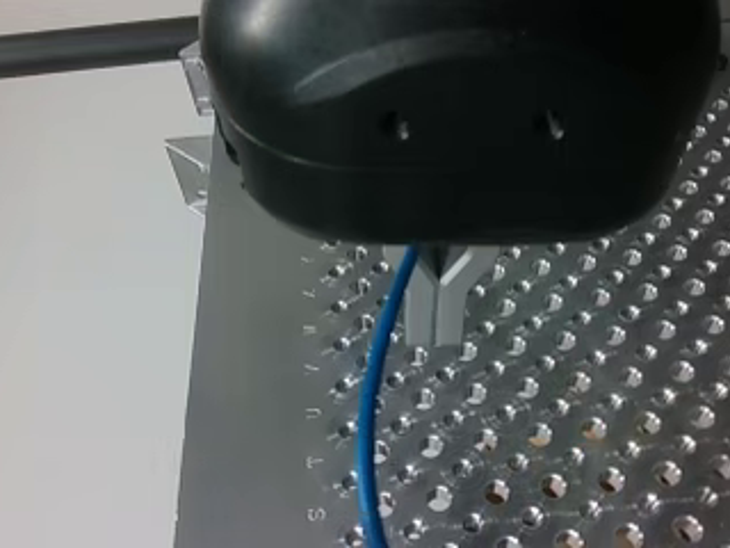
For this image, determine the depth of point (685, 510). Use a full sentence.
From where the picture was taken, point (685, 510) is about 228 mm away.

does point (199, 106) exceed 950 mm in distance from the camera
No.

checking depth order, point (534, 425) or point (55, 204) nearer the camera? Use a full sentence.
Comparing how far point (534, 425) and point (55, 204) are from the camera, the nearer is point (534, 425).

point (338, 348) or point (591, 478) nearer to camera
Use a full sentence.
Point (338, 348) and point (591, 478) differ in depth, and the closer of them is point (591, 478).

Give me the range from the camera to point (626, 428). Use a full sentence.
From the lens, point (626, 428) is about 250 mm away.

